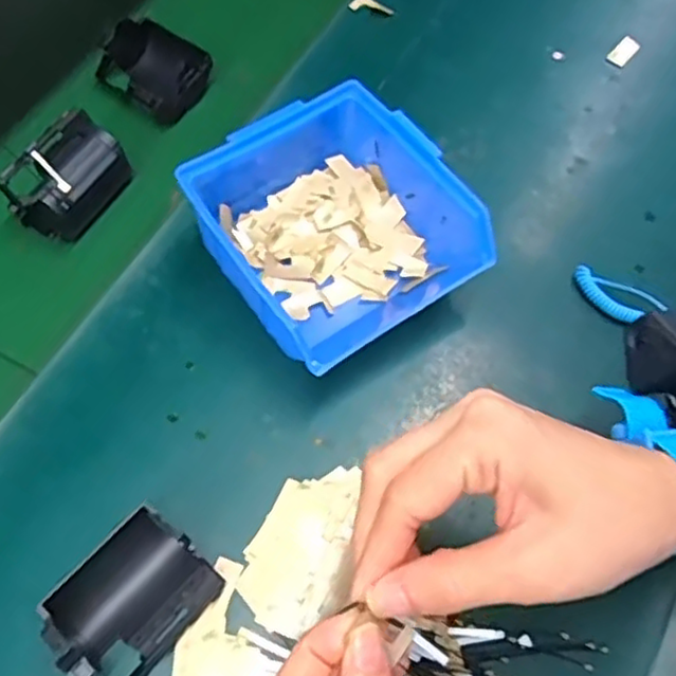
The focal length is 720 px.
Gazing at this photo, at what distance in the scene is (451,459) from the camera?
0.812 ft

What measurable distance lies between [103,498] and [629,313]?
1.012ft

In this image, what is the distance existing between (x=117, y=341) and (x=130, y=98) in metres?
0.19

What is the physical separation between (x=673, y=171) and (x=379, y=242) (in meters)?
0.21

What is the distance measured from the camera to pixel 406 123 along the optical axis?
0.40m

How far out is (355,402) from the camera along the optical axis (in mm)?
394

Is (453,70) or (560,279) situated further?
(453,70)

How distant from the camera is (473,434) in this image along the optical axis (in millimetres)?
248

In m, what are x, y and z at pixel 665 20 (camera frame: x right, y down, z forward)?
(0.243, -0.235, 0.537)

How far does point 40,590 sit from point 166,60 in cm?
35.1

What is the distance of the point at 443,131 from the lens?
48.8cm

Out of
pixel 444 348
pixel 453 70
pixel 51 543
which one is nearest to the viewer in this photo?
pixel 51 543

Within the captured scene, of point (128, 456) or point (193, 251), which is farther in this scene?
point (193, 251)

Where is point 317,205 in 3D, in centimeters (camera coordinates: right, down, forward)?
(-1.2, -7.9, 42.9)

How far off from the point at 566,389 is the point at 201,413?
0.20 metres

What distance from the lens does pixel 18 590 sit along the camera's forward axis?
1.132ft

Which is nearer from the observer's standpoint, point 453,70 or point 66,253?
point 66,253

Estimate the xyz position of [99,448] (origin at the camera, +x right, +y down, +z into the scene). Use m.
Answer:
(-0.126, 0.058, 0.378)

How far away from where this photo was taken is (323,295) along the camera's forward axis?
16.39 inches

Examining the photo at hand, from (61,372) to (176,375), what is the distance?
6.2 centimetres

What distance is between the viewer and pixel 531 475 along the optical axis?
0.24 meters

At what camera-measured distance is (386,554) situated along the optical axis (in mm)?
254

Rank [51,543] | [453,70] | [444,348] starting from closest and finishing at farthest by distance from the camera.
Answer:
[51,543] < [444,348] < [453,70]
